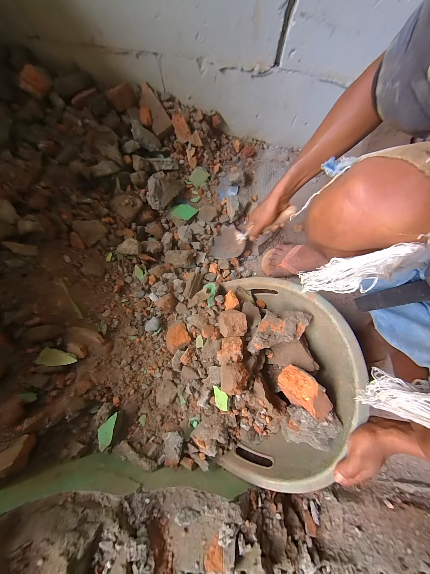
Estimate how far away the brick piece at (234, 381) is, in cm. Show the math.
Endpoints: (234, 362), (234, 395)
Actual size: about 7.0 cm
Apparent size = 395 - 362 = 33 px
Focal length: about 190 px
Depth = focal length * actual size / apparent size = 190 * 7.0 / 33 = 40.3 cm
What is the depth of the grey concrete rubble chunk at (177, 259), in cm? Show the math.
Endpoints: (164, 259), (193, 259)
Actual size: about 8.2 cm
Apparent size = 193 - 164 = 29 px
Depth = focal length * actual size / apparent size = 190 * 8.2 / 29 = 53.7 cm
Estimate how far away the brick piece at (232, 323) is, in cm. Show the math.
Endpoints: (218, 323), (247, 323)
Actual size: about 6.9 cm
Apparent size = 247 - 218 = 29 px
Depth = focal length * actual size / apparent size = 190 * 6.9 / 29 = 45.2 cm
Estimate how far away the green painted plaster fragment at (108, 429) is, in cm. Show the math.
Endpoints: (111, 415), (103, 451)
Actual size: about 7.9 cm
Apparent size = sqrt((111 - 103)^2 + (451 - 415)^2) = 37 px
Depth = focal length * actual size / apparent size = 190 * 7.9 / 37 = 40.6 cm
